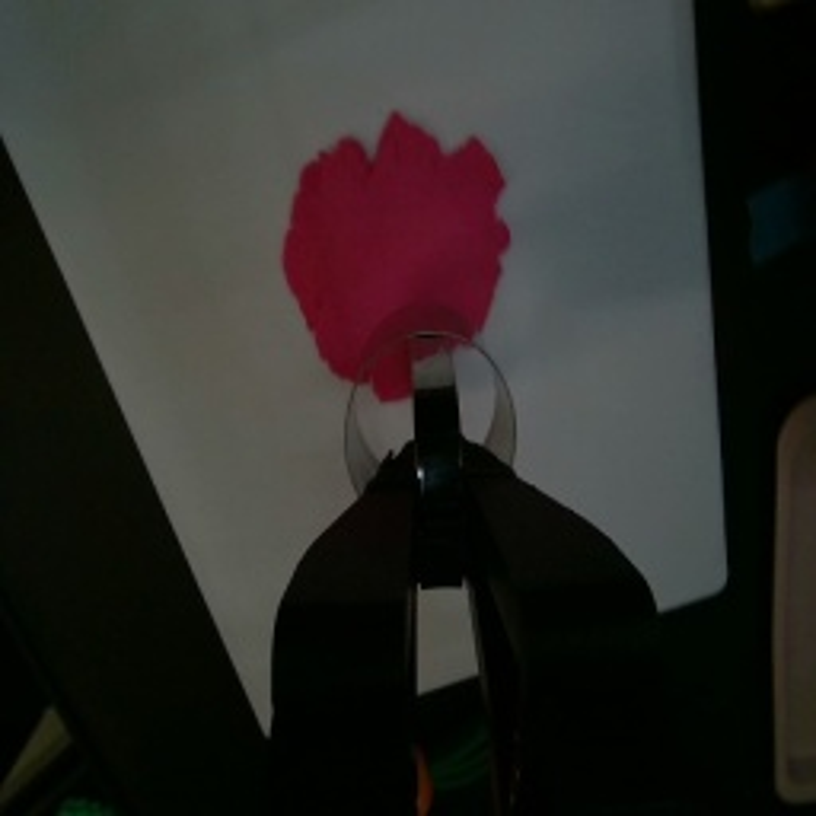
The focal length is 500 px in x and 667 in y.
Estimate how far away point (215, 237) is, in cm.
21.2
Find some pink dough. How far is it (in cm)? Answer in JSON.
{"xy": [415, 227], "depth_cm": 21.3}
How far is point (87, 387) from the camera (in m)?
0.228
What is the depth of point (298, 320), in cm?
22.3
